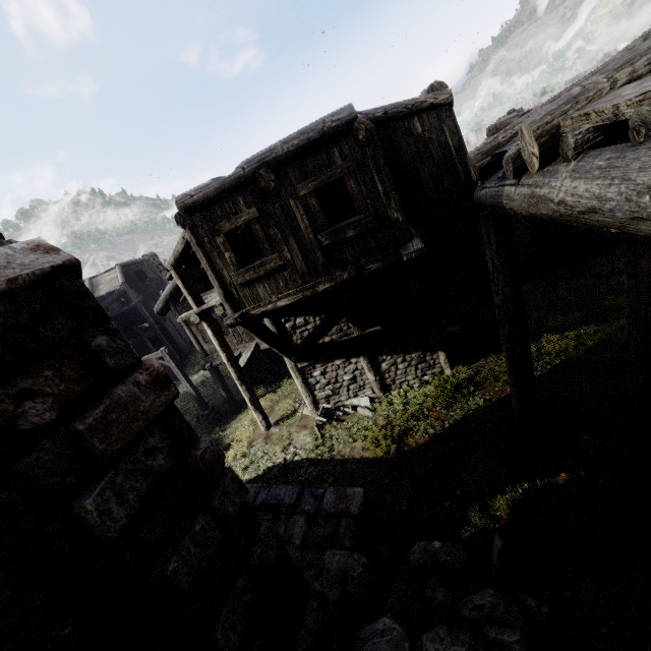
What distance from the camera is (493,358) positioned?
10555 millimetres

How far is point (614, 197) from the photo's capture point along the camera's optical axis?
192 centimetres

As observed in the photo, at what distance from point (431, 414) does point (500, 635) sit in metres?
5.68

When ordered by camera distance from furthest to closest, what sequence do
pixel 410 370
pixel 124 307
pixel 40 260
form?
pixel 124 307 > pixel 410 370 > pixel 40 260

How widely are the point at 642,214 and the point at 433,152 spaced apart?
26.3ft

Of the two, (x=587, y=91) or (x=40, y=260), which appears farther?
(x=587, y=91)

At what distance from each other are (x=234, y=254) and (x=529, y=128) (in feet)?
20.8

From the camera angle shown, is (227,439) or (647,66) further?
(227,439)

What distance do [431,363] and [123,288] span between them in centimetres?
2483

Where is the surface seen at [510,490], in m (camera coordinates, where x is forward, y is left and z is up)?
(6.10, -3.46, -3.10)

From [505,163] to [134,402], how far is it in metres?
4.14

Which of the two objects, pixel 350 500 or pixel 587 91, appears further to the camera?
pixel 350 500

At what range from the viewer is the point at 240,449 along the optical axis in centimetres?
1216

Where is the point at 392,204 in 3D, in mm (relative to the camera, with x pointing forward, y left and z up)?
(7008, -1434, 2595)

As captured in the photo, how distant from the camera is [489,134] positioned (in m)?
14.9

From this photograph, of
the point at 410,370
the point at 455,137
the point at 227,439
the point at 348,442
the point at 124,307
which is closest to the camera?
the point at 455,137

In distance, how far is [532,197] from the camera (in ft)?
10.00

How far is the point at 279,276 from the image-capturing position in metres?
7.94

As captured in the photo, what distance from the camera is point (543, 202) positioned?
2.84m

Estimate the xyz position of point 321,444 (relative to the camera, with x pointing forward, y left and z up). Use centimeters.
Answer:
(1031, 11, -375)

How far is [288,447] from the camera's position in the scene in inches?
438

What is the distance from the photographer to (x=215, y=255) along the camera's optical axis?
7.89 metres

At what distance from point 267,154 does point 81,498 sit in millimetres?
6750
